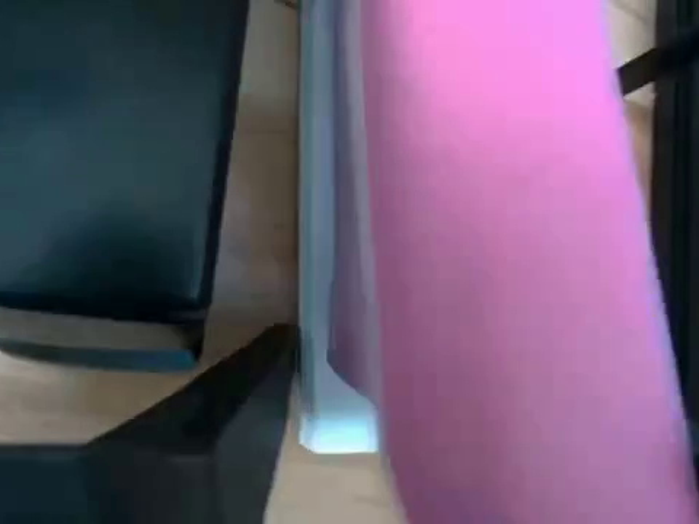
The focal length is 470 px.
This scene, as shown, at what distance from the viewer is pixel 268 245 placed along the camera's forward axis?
0.112 m

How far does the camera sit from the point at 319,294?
106 mm

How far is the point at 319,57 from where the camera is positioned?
114mm

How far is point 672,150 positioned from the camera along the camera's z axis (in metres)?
0.164

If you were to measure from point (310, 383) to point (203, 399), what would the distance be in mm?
39

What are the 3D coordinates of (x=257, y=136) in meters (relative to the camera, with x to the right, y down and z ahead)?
(-0.023, -0.031, 0.116)

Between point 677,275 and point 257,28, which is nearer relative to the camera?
point 257,28

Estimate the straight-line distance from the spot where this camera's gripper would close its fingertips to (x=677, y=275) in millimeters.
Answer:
108

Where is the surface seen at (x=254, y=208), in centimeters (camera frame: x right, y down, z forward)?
(-2.3, -1.3, 11.2)

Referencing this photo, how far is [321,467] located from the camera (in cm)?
10.7

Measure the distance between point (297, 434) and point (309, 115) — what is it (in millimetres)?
74

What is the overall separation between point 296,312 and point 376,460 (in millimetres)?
41

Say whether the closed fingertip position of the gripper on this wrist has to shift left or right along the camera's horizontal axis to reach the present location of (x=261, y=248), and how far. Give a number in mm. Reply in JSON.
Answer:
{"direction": "left", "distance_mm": 30}

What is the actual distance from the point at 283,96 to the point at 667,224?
13.1 cm

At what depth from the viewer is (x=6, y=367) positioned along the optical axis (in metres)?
0.088

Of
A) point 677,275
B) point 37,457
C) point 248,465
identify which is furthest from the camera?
point 677,275

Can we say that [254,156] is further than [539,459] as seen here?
Yes

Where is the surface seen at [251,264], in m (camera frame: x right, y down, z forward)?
(-0.023, 0.000, 0.110)

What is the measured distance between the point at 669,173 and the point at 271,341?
0.493ft

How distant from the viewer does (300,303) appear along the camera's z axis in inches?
4.31

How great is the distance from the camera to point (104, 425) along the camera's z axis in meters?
0.092

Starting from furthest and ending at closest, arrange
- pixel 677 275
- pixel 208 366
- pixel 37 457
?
pixel 677 275
pixel 208 366
pixel 37 457

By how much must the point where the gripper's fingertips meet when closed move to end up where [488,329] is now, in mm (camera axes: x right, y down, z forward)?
(6, -11, -60)

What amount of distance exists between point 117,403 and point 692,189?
0.180 metres

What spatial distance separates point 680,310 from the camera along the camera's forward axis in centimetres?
15.0

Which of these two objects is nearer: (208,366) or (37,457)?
(37,457)

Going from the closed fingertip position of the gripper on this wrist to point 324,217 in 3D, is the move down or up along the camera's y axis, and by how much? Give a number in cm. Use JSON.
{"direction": "up", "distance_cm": 2.9}
